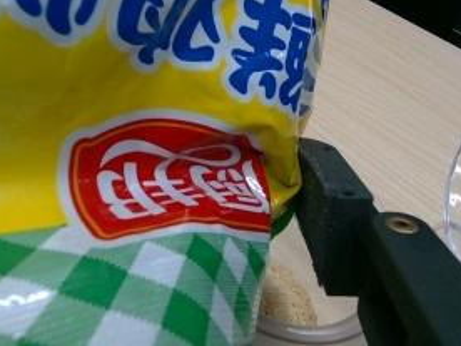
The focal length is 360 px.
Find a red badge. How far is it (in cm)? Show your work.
Position in the image: (164, 173)
Endpoints: (165, 118), (170, 225)
Size in pixels = √((170 − 165)² + (225 − 118)²) = 107 px
Actual size ≈ 2.4 cm
Distance from the camera = focal length × actual size / size in pixels = 360 × 2.4 / 107 = 8.1 cm
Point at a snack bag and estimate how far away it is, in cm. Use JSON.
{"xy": [65, 204], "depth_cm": 7.0}
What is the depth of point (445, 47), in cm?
48.7
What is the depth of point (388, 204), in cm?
26.5
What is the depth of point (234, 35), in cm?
7.5
